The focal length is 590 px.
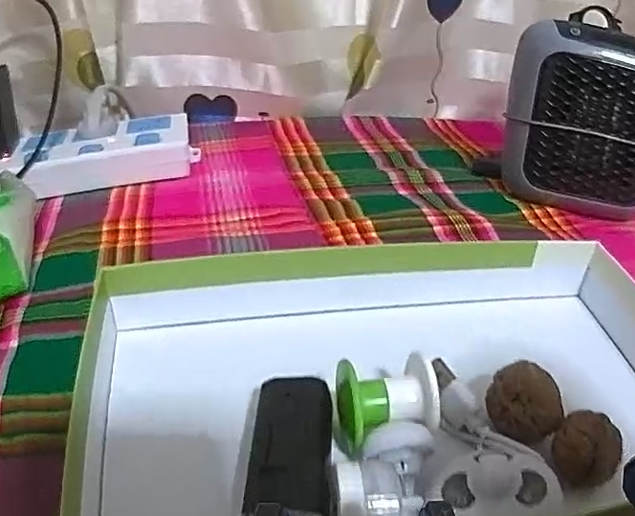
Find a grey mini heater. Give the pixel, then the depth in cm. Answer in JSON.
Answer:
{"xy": [593, 123], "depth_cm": 35.3}

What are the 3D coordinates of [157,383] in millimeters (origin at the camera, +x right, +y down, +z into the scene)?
(-66, 50, 231)

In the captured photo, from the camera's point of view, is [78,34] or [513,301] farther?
[78,34]

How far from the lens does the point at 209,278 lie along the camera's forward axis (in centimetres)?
25.1

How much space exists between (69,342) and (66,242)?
9.7 cm

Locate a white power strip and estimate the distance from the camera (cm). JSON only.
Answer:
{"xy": [110, 156], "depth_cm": 38.8}

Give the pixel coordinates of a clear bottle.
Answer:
[378, 501]

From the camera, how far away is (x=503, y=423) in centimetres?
20.4

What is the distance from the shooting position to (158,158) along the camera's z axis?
1.301 ft

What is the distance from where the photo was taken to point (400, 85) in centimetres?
51.9

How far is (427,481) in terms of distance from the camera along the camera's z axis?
0.179 metres

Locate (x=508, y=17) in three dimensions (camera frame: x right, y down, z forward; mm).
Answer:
(167, -226, 489)

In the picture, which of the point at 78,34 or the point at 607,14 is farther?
the point at 78,34

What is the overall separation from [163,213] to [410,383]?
0.711 feet

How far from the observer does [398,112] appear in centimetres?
54.1

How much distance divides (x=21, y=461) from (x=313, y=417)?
11.4 centimetres

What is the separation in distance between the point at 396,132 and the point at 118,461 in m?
0.386

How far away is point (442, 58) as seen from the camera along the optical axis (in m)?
0.504

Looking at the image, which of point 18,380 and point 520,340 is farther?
point 520,340

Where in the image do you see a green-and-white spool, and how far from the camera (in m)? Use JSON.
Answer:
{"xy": [383, 395], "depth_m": 0.196}

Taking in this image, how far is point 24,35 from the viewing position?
0.418 metres
